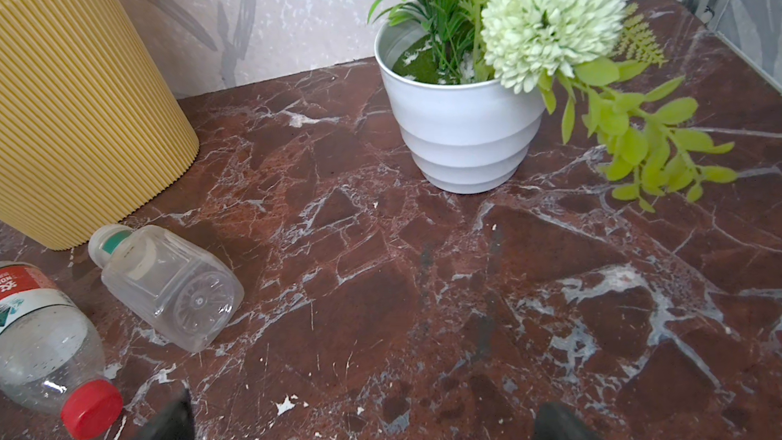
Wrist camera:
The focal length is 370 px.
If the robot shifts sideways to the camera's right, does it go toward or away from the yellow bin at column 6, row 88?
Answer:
away from
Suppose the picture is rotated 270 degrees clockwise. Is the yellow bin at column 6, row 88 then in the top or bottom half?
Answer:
bottom
